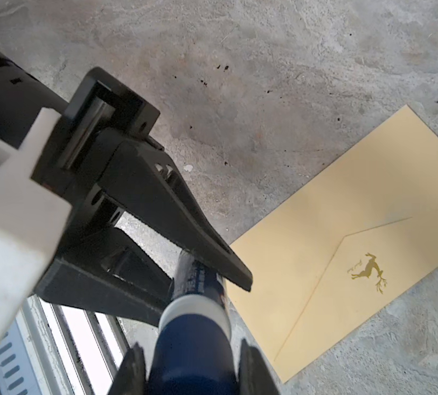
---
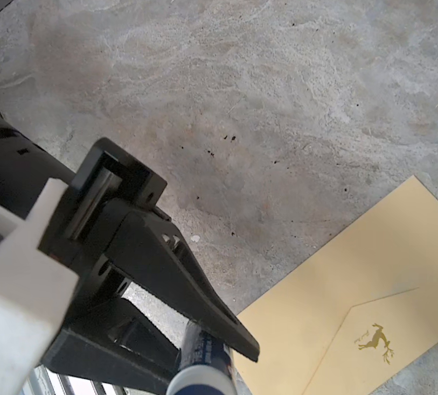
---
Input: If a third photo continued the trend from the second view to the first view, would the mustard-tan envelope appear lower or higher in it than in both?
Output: higher
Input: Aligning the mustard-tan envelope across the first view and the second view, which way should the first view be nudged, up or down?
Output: down
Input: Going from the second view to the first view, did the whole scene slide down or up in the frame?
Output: up
